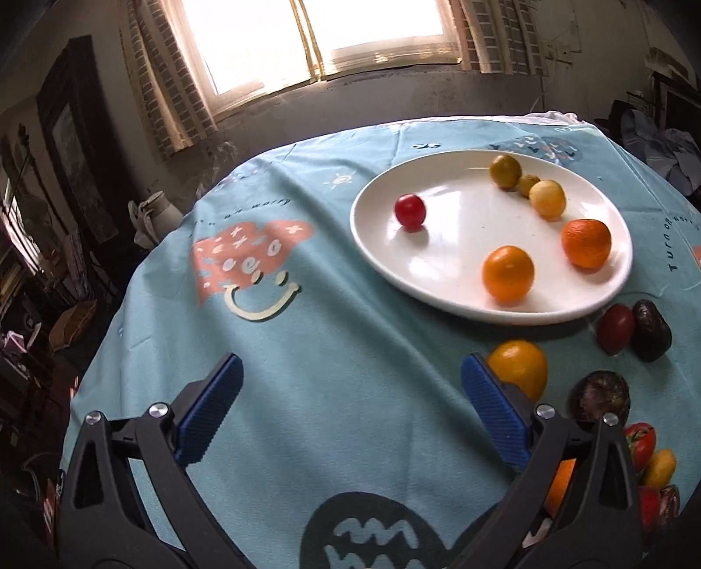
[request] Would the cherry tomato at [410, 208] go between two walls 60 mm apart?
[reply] yes
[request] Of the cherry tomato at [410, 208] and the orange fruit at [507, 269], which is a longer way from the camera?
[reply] the cherry tomato
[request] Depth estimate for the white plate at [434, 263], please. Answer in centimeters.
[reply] 20.0 cm
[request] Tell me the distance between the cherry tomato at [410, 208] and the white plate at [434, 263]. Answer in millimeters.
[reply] 54 mm
